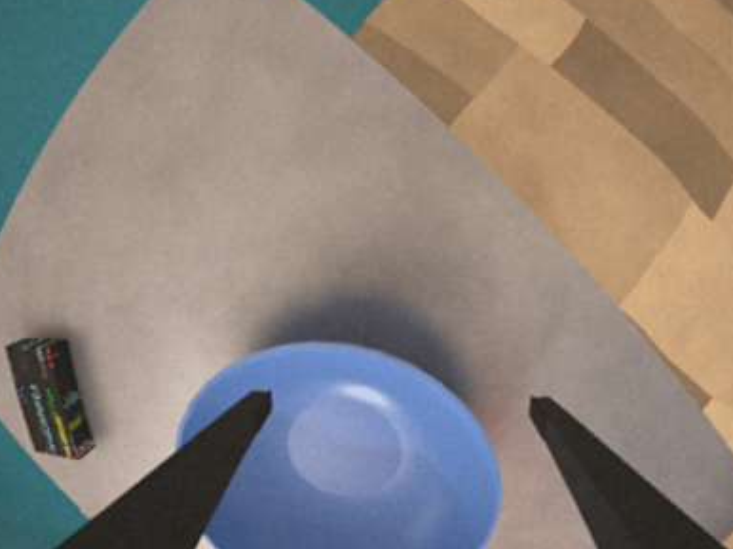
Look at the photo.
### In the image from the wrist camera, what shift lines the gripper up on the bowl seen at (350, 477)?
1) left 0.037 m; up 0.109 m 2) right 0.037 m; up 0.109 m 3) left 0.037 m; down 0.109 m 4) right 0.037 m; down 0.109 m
3)

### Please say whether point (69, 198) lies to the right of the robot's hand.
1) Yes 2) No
2)

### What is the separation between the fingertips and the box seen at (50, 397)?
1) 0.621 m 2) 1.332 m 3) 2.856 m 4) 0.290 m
4)

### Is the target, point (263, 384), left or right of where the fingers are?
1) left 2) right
1)

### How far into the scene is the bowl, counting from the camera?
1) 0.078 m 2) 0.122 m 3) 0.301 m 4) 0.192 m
3)

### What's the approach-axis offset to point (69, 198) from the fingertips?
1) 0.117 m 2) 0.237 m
1)

